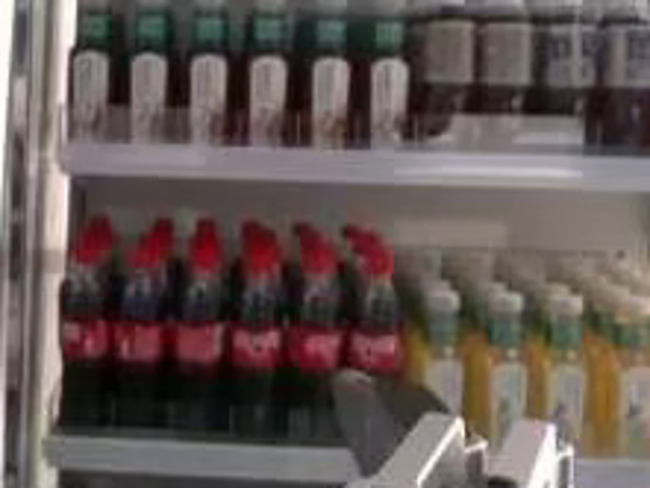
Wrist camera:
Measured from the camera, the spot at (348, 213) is 5.0ft away.
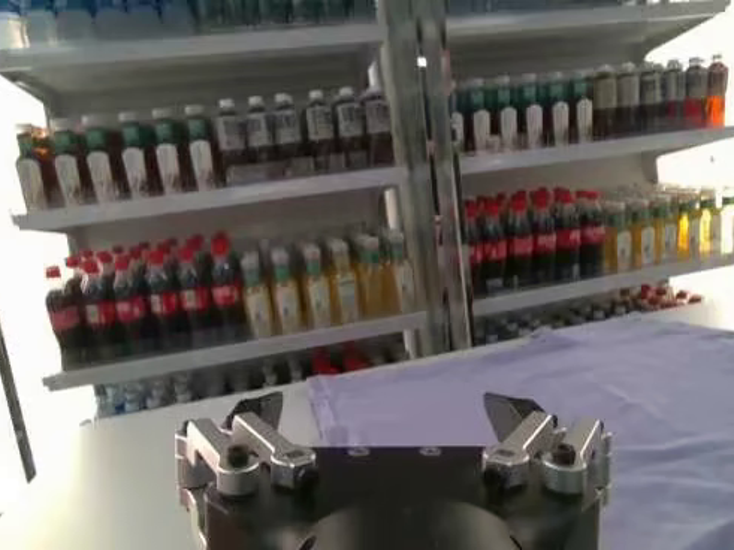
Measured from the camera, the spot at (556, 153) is 2.7ft away.
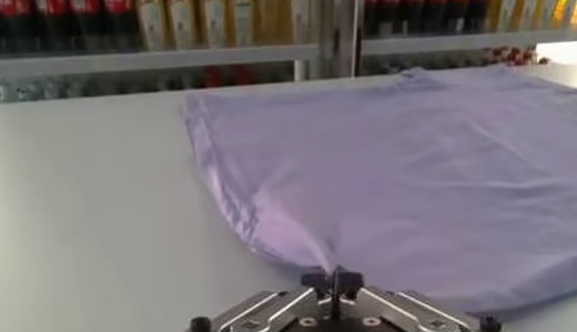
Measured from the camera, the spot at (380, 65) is 4.6ft away.
